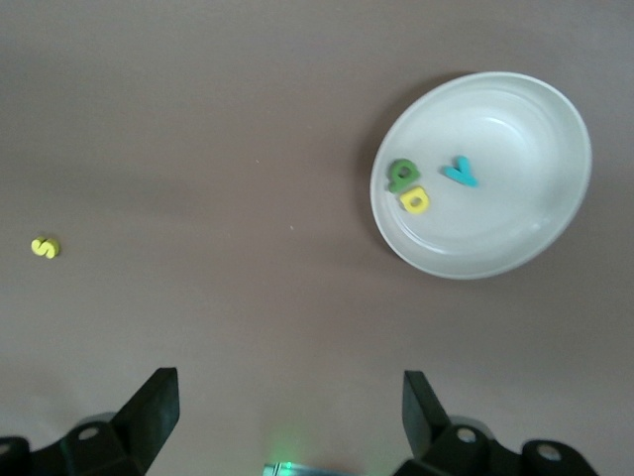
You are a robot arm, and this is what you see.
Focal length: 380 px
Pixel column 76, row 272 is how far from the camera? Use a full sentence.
Seen from the camera, pixel column 76, row 272 lies at a depth of 44.0 centimetres.

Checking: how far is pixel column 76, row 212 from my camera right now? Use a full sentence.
By my estimate, pixel column 76, row 212 is 40.7 centimetres from the camera.

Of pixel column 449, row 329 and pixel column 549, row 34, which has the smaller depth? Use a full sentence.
Between pixel column 549, row 34 and pixel column 449, row 329, the nearer to the camera turns out to be pixel column 549, row 34.

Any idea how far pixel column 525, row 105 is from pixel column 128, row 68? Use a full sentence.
A straight line from pixel column 525, row 105 to pixel column 128, row 68 would be 35.6 centimetres long.

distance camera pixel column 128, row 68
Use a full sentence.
Pixel column 128, row 68 is at a depth of 34.2 centimetres.

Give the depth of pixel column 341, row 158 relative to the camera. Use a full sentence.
The scene depth at pixel column 341, row 158 is 37.2 centimetres.

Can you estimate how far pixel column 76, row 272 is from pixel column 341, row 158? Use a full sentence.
From pixel column 341, row 158 to pixel column 76, row 272 it is 33.1 centimetres.

